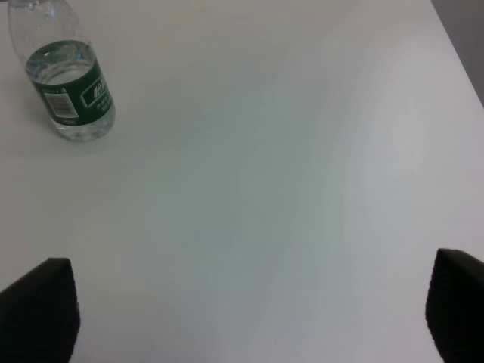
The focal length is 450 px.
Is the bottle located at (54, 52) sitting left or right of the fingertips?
Hmm, left.
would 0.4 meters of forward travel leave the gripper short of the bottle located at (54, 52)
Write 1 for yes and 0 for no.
0
